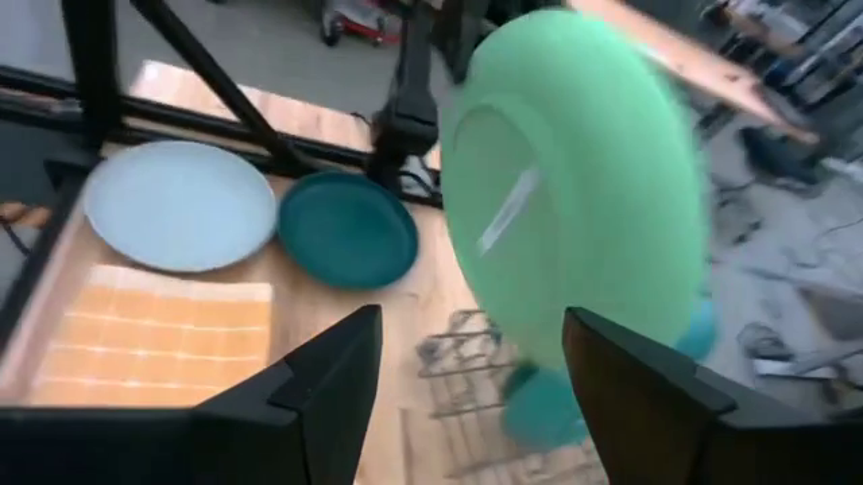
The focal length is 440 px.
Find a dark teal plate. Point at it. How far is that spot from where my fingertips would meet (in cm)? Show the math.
Where the fingertips would meet: pixel (476, 319), depth ≈ 10.9 cm
Dark teal plate: pixel (345, 224), depth ≈ 61.3 cm
Forward = object depth - fingertip depth = 61.3 - 10.9 = 50.4 cm
Right of the fingertips ≈ -13.5 cm
Down from the fingertips ≈ -4.8 cm
Straight-line distance = √(forward² + right² + down²) = √(50.4² + (-13.5)² + (-4.8)²) = 52.4 cm
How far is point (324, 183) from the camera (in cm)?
61.9
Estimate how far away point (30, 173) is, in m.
0.472
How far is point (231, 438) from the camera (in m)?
0.041
